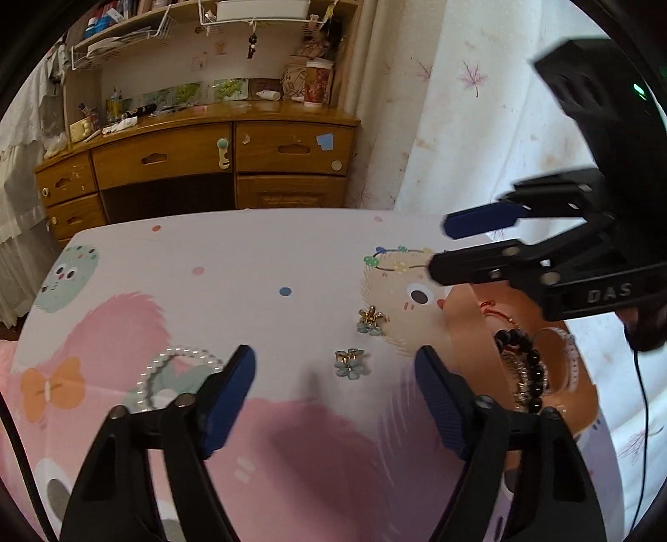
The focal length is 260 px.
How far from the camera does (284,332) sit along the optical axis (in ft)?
0.640

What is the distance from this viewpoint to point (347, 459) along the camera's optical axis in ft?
0.435

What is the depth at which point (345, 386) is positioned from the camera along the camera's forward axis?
170 mm

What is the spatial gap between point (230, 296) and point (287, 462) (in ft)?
0.470

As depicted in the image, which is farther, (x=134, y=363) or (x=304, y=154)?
(x=304, y=154)

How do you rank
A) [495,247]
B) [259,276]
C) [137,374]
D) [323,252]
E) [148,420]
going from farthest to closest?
[323,252] > [259,276] > [137,374] > [495,247] > [148,420]

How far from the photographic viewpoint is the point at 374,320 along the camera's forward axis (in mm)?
200

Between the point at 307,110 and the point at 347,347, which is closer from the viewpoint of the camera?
the point at 347,347

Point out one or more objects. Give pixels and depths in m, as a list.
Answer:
- peach tray [462,329]: 0.197 m

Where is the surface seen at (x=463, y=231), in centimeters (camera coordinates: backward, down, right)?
(-15.7, -3.6, 9.0)

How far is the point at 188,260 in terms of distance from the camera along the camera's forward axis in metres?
0.234

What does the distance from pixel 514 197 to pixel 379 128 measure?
52.8 centimetres

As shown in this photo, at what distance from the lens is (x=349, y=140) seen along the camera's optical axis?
25.54 inches

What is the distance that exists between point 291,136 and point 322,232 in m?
0.472

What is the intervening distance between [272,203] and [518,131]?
2.217ft

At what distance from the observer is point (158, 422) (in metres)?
0.061

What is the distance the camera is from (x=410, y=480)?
123mm

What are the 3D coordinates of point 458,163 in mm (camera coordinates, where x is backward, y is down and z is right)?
(-384, -215, 227)
